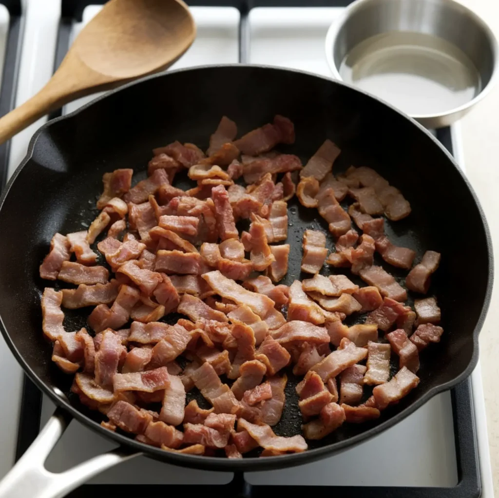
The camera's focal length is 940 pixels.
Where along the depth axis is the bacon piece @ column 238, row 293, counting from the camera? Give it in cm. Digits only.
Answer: 53
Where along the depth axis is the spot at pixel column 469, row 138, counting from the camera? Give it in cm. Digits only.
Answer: 63
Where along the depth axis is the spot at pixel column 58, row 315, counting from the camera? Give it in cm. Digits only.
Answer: 52
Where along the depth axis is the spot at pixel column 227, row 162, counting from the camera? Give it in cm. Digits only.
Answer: 59
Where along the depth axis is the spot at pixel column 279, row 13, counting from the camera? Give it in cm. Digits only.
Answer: 65
